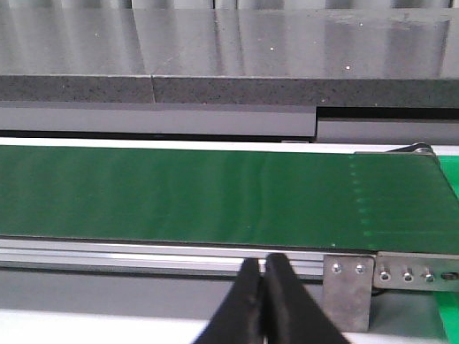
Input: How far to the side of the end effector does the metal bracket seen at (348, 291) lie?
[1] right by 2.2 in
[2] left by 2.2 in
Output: [1]
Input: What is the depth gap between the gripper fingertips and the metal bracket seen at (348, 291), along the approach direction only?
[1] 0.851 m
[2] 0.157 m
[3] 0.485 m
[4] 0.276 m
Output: [2]
